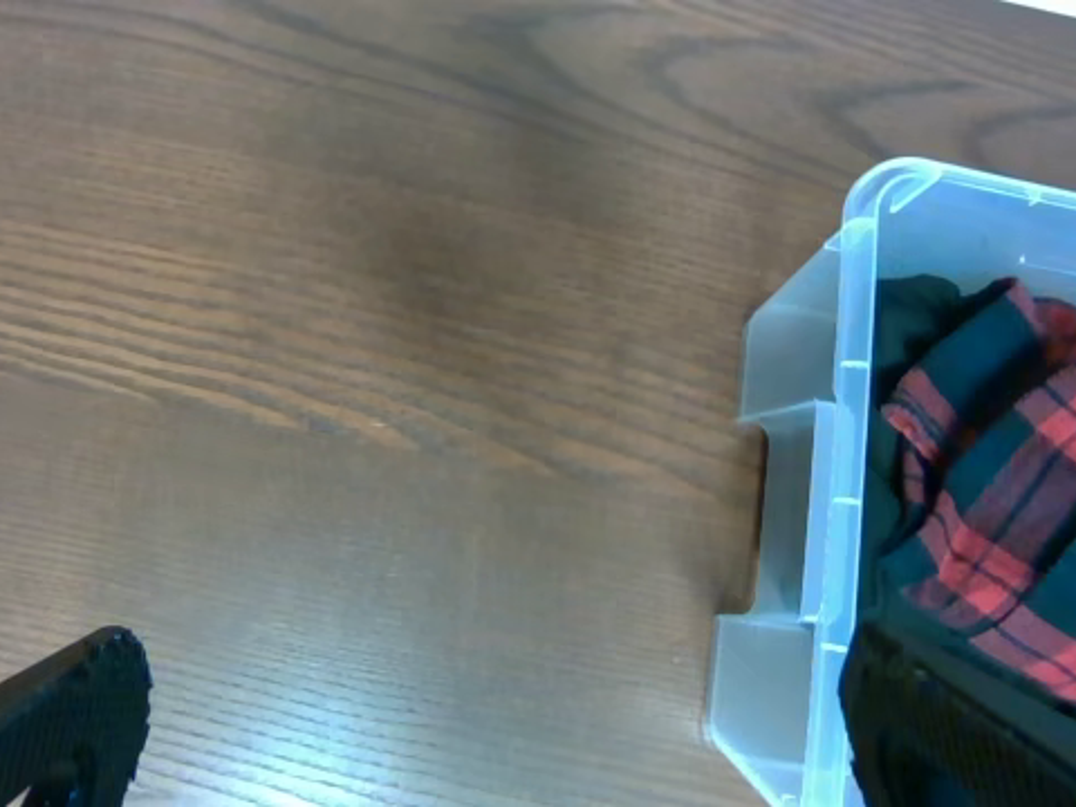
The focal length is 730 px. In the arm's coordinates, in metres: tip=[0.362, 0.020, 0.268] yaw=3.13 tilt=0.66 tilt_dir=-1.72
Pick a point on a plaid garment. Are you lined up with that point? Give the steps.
Plaid garment: pixel (1039, 413)
Where the gripper would land if it went straight down: (412, 581)
Error right in the image ~ 0.251 m
Error up in the image ~ 0.073 m
Image right, in the arm's axes = (cos(yaw), sin(yaw)) = (cos(3.13), sin(3.13)) = (-1.000, 0.012)
Image up, in the arm's axes = (-sin(yaw), cos(yaw)) = (-0.012, -1.000)
Move = error right * image right + error up * image up = 0.251 * (-1.000, 0.012) + 0.073 * (-0.012, -1.000) = (-0.252, -0.070) m
Target = tip + move = (0.362, 0.020) + (-0.252, -0.070) = (0.110, -0.050) m
Distance to move = sqrt((-0.252)**2 + (-0.070)**2) = 0.262 m
Lined up (within 0.02 m)? 0.262 >= 0.02, so no
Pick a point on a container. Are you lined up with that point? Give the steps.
Container: pixel (953, 223)
Where the gripper would land if it went straight down: (412, 581)
Error right in the image ~ 0.219 m
Error up in the image ~ 0.153 m
Image right, in the arm's axes = (cos(yaw), sin(yaw)) = (cos(3.13), sin(3.13)) = (-1.000, 0.012)
Image up, in the arm's axes = (-sin(yaw), cos(yaw)) = (-0.012, -1.000)
Move = error right * image right + error up * image up = 0.219 * (-1.000, 0.012) + 0.153 * (-0.012, -1.000) = (-0.221, -0.150) m
Target = tip + move = (0.362, 0.020) + (-0.221, -0.150) = (0.141, -0.130) m
Distance to move = sqrt((-0.221)**2 + (-0.150)**2) = 0.267 m
Lined up (within 0.02 m)? 0.267 >= 0.02, so no
